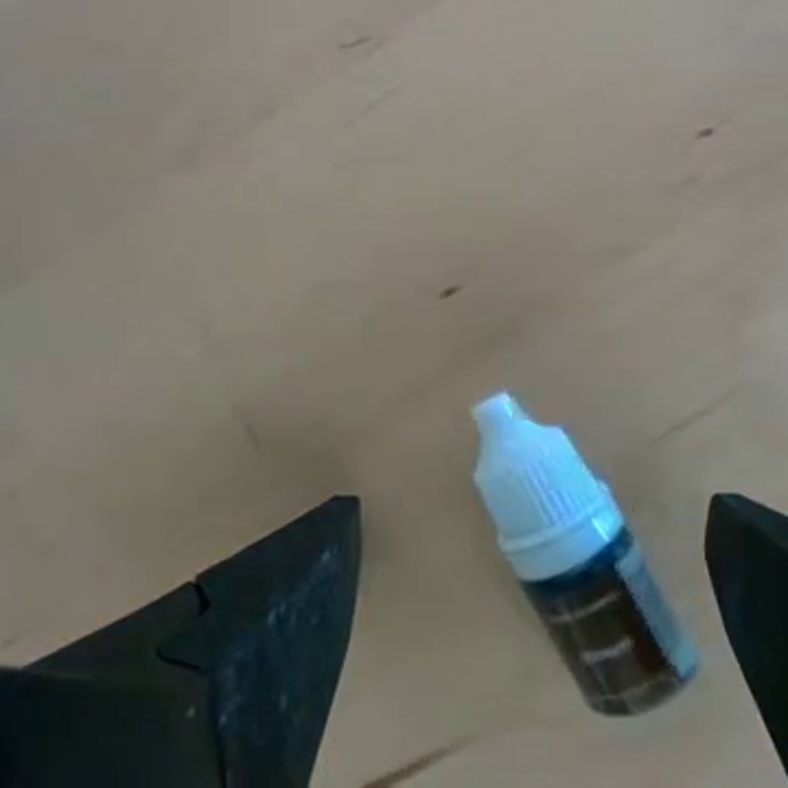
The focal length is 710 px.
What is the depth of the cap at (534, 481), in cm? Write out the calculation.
Actual size ≈ 1.7 cm
Edge pixels: (487, 505), (581, 458)
Apparent size = √((581 - 487)² + (505 - 458)²) = 105 px
Depth = focal length · actual size / apparent size = 710 · 1.7 / 105 = 11.5 cm
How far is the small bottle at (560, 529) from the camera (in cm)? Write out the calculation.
Actual size ≈ 5.7 cm
Edge pixels: (487, 399), (658, 704)
Apparent size = √((658 - 487)² + (704 - 399)²) = 350 px
Depth = focal length · actual size / apparent size = 710 · 5.7 / 350 = 11.6 cm
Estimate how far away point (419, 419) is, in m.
0.125
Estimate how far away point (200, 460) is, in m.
0.122
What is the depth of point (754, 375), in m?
0.130
